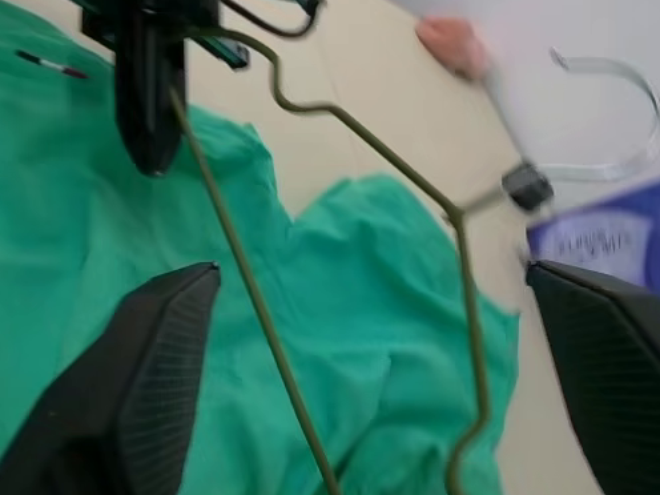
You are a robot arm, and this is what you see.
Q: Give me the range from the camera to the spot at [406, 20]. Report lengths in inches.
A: approx. 32.4 in
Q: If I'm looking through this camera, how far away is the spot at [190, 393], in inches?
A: approx. 3.4 in
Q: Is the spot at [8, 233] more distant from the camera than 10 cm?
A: yep
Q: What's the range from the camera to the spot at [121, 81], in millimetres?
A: approx. 254 mm
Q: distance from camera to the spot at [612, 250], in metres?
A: approx. 0.543 m
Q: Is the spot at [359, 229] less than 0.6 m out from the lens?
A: yep
